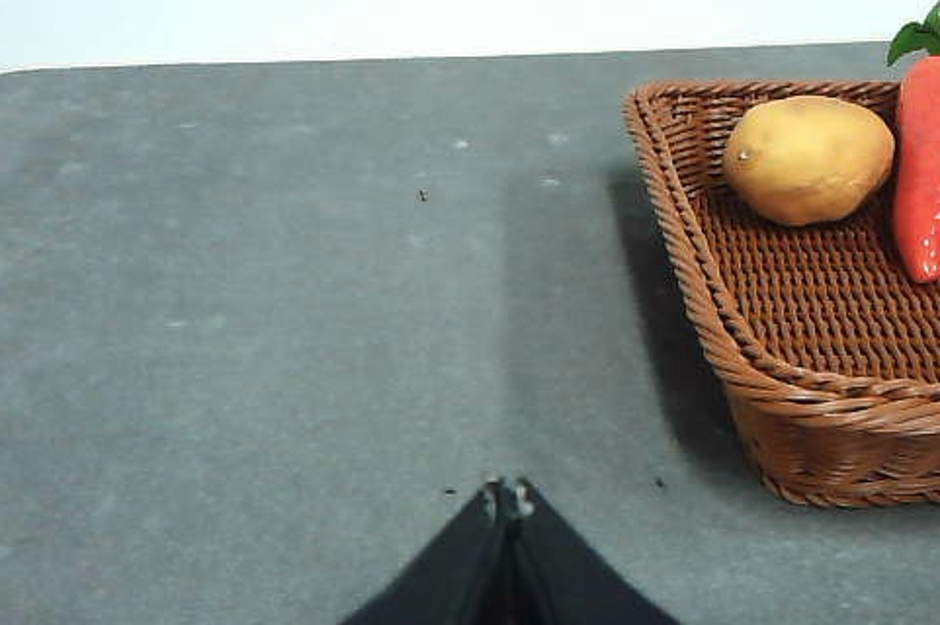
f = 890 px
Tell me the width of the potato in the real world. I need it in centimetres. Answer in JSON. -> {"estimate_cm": 8.0}
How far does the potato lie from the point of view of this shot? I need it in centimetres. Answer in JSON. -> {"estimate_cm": 42.0}
